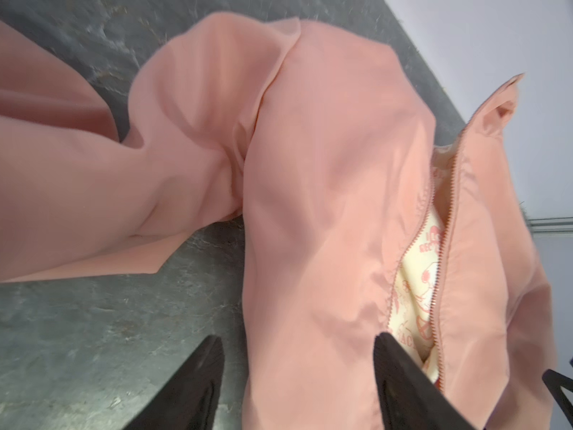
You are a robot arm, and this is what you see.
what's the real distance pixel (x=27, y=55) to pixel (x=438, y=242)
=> 34.7 cm
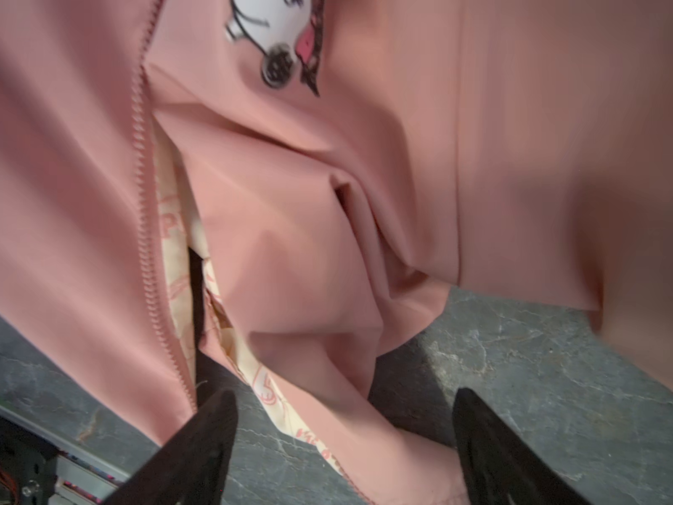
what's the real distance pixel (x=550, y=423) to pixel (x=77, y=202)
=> 28.4 cm
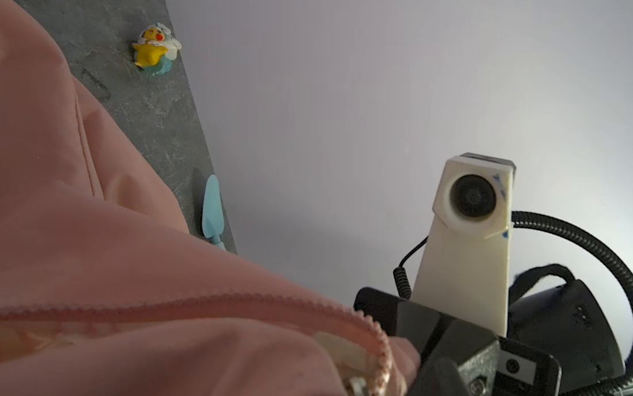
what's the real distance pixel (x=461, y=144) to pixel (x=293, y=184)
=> 32.3 cm
